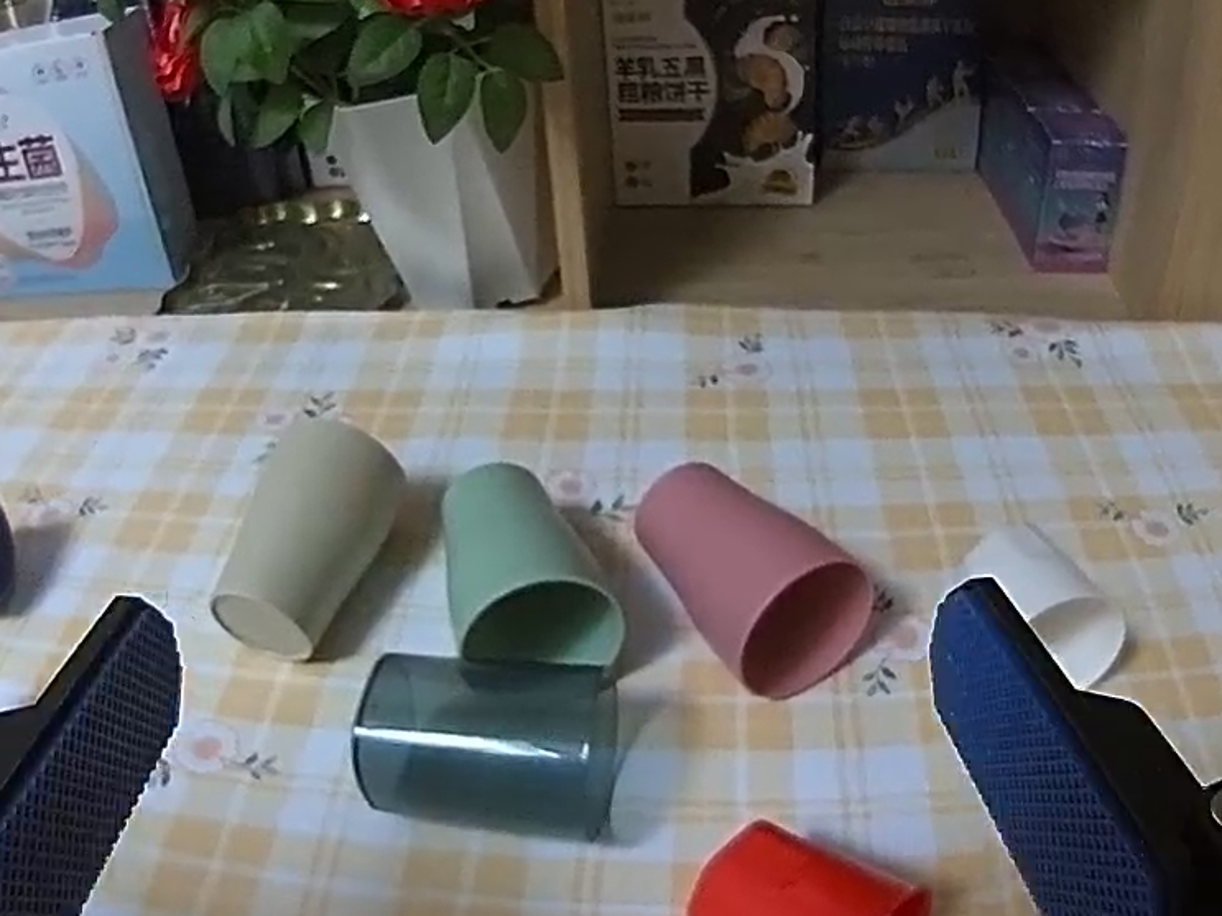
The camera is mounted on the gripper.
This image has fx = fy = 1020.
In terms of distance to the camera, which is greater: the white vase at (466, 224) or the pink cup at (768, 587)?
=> The white vase
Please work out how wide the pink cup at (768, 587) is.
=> Approx. 0.063 m
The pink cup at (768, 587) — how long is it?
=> Approx. 0.120 m
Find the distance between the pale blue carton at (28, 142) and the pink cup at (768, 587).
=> Approx. 0.700 m
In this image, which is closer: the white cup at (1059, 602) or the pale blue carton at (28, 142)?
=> The white cup
